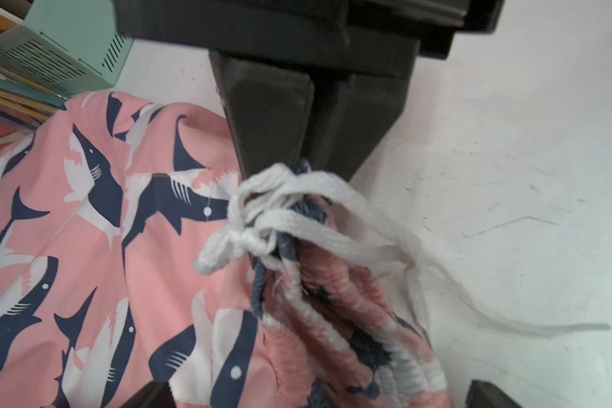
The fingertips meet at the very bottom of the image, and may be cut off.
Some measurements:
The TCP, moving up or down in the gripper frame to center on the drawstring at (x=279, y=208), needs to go 52 millimeters up.
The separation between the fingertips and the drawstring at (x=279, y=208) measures 56 millimeters.
